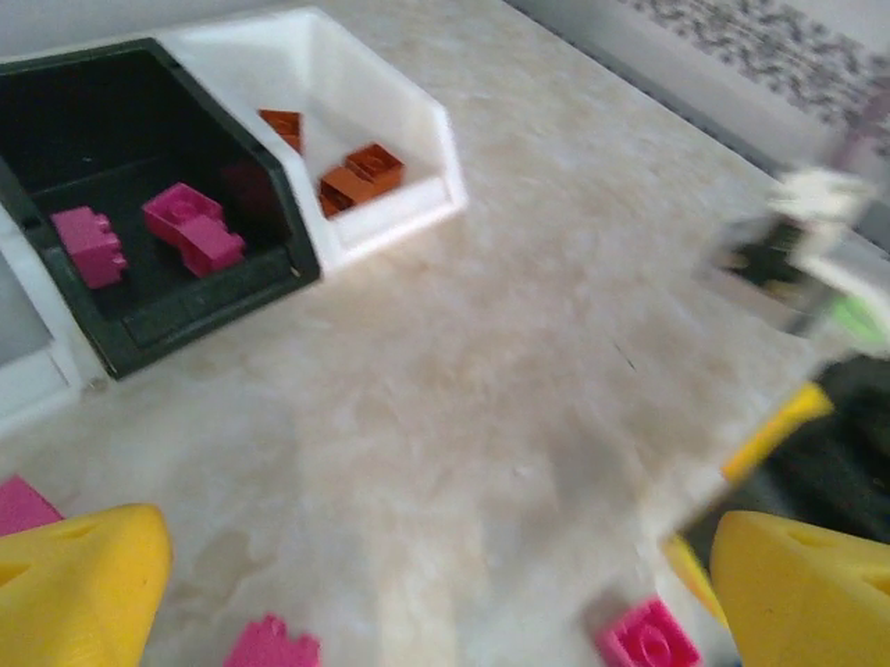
Input: Could you estimate how far the black tray located at (210, 313) is from the camera? Measure in centimetres.
Output: approximately 28.1 centimetres
Input: how far to the pink brick from gripper tips in each direction
Measure in centimetres.
Output: 9.5 centimetres right; 15.8 centimetres down; 9.0 centimetres forward
Input: How far is the orange tray located at (405, 209) laterally from where the fingertips are? Measure in centimetres.
Output: 2.2 centimetres left
Input: distance left right from fingers to the black tray located at (210, 313)? Measure in centimetres.
Output: 11.8 centimetres left
Input: After going 49 centimetres forward, am I still short of the orange tray located at (405, 209)? Write 1 for yes and 0 for no.
Output: 0
